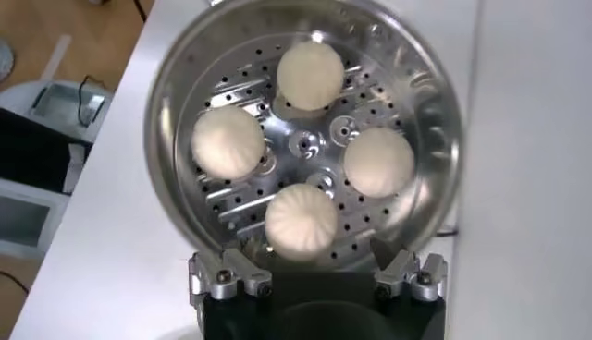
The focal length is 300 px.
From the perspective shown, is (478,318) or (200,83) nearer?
(200,83)

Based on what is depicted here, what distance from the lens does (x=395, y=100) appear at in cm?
36.4

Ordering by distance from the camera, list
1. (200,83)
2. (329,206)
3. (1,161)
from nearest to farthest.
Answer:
(329,206) < (200,83) < (1,161)

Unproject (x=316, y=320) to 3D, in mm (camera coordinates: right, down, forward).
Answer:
(7, 64, 129)

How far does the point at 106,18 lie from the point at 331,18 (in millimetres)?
1436

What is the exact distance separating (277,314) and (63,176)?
103.8cm

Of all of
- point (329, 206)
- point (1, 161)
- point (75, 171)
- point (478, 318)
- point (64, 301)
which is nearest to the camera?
point (329, 206)

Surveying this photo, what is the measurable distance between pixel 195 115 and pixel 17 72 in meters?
1.419

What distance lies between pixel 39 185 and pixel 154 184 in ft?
2.907

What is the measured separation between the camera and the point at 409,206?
0.328 metres

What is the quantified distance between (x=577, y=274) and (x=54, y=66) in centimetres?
178.3

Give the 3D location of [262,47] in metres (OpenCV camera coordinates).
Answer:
(-0.045, -0.149, 0.364)

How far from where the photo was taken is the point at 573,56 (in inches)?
23.36

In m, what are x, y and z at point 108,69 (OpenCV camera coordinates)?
(-0.814, -0.433, 1.281)

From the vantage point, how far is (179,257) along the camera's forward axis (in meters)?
0.445

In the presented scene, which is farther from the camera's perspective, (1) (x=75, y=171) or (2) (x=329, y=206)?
(1) (x=75, y=171)

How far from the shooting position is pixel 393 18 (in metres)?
0.302

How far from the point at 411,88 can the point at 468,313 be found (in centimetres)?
36.9

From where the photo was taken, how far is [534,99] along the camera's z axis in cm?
56.7

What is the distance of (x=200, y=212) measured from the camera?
320 millimetres

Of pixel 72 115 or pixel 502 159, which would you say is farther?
pixel 72 115

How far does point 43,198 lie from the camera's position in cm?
88.4

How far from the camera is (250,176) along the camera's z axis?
336 millimetres
